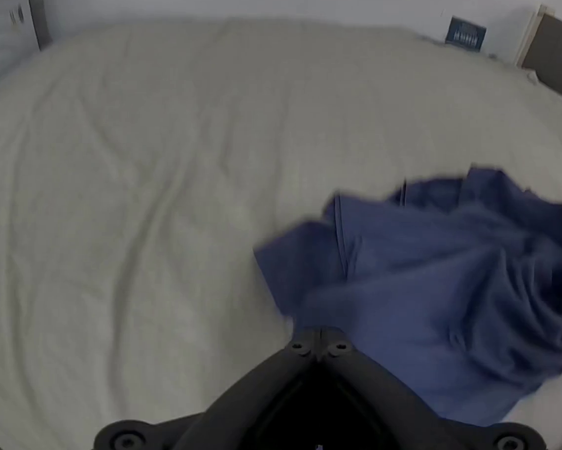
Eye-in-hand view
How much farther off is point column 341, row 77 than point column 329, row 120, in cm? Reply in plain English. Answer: Something like 8.9 centimetres.
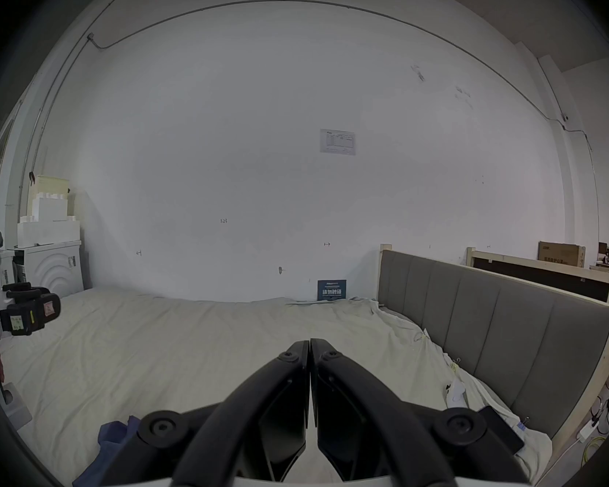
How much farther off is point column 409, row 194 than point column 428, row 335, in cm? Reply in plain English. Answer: Something like 63.4 centimetres.
